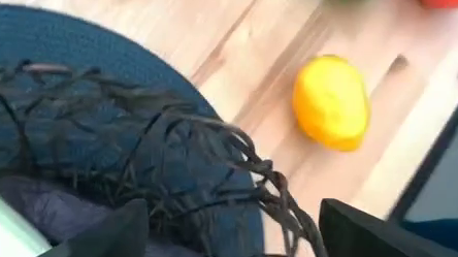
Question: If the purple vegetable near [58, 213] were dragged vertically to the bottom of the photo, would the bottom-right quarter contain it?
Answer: No

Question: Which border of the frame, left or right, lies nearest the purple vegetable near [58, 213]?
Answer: Left

